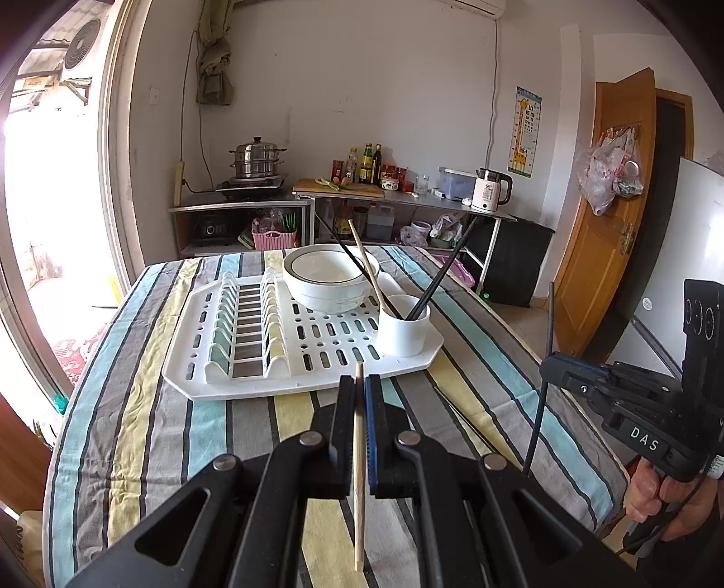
(1) I need to know: is the spot at pixel 404,466 over 0.036 m from the camera? Return a boolean.
Solution: true
(2) Could you estimate how far the spot at pixel 441,205 is from the camera, in m? Just the number.
Solution: 1.32
(3) For this image, determine the depth of the spot at pixel 515,134. Give it in m. Just the number.
Solution: 1.43
(4) How far does the camera sit from the spot at pixel 563,418, in m? Just the number.
Solution: 0.30
(5) How far is the spot at pixel 441,205 away from the spot at pixel 563,418, in m? Just the number.
Solution: 1.25
(6) How far back from the lens is the spot at pixel 256,240, in m? Just the number.
Solution: 1.29
